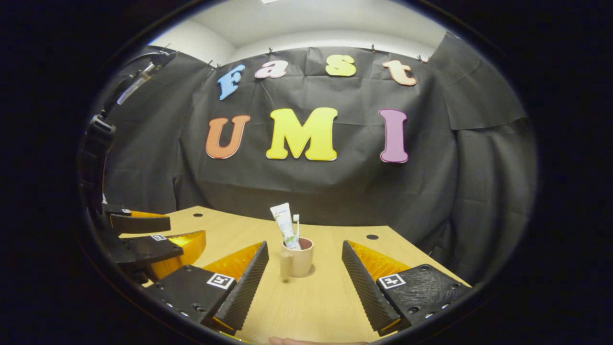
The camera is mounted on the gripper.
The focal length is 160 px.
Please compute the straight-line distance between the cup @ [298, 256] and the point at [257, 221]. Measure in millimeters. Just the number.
465
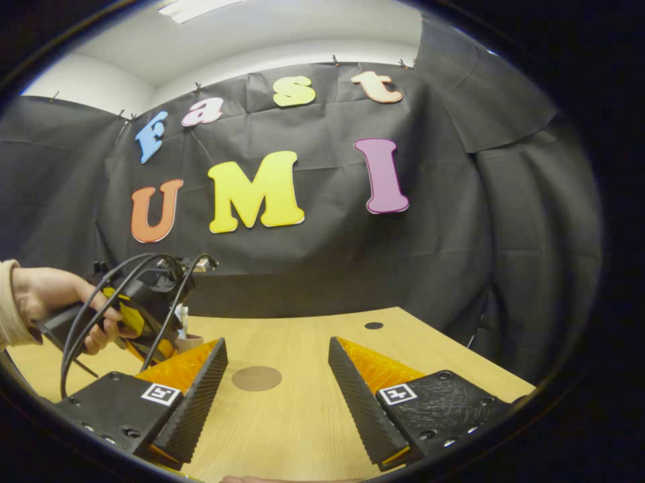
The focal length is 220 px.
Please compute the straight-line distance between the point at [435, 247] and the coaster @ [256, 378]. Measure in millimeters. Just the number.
684
